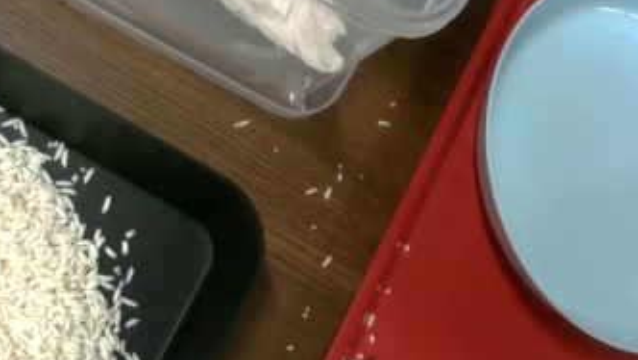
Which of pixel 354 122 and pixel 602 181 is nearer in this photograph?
pixel 354 122

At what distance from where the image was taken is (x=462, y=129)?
29.6 centimetres

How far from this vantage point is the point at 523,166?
0.300 metres

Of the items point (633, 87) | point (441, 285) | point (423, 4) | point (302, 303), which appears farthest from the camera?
point (633, 87)

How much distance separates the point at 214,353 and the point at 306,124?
0.354ft

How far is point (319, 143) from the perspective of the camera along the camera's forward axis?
0.272 meters

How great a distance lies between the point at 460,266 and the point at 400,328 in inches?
1.60

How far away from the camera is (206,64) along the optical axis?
258 millimetres

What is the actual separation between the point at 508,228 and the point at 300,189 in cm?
9.4

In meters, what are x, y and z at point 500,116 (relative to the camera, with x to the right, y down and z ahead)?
(0.084, -0.029, 0.299)

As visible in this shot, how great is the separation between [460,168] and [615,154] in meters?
0.089

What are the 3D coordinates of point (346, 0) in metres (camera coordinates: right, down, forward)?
(0.007, -0.047, 0.171)

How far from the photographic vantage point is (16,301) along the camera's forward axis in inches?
8.49

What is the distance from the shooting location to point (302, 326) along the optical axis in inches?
10.05

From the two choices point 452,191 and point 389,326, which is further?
point 452,191

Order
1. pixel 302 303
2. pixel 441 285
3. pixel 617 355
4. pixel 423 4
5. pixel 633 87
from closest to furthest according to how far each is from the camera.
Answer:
pixel 423 4
pixel 302 303
pixel 441 285
pixel 617 355
pixel 633 87

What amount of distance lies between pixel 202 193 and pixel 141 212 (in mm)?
31

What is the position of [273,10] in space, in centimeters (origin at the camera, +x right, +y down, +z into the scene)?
(-1.7, -6.2, 23.9)

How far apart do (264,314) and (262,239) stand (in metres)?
0.050

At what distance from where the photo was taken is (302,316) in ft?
0.839

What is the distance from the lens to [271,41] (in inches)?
9.90

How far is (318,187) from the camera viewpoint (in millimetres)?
268

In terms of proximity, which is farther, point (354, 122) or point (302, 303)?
point (354, 122)
